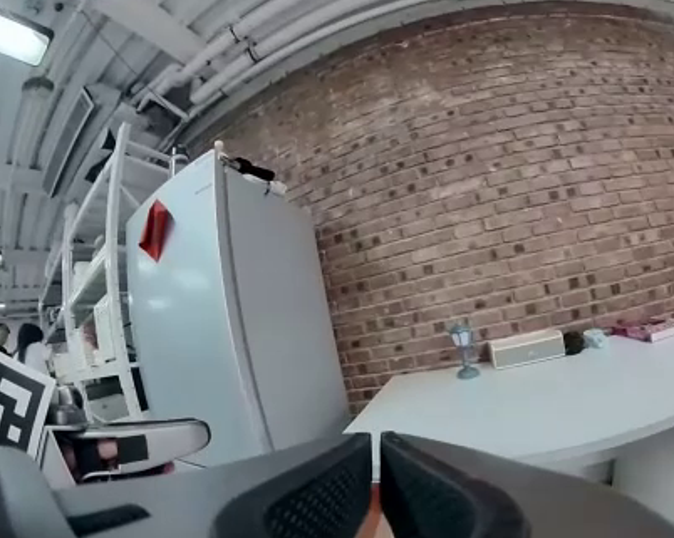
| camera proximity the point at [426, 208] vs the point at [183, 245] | The point at [183, 245]. |
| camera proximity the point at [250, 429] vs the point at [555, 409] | The point at [555, 409]. |
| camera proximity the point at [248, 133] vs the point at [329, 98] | The point at [329, 98]. |
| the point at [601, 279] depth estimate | 0.659 m. |
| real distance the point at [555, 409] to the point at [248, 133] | 1.880 m. |
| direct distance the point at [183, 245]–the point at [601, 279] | 1.389 m. |
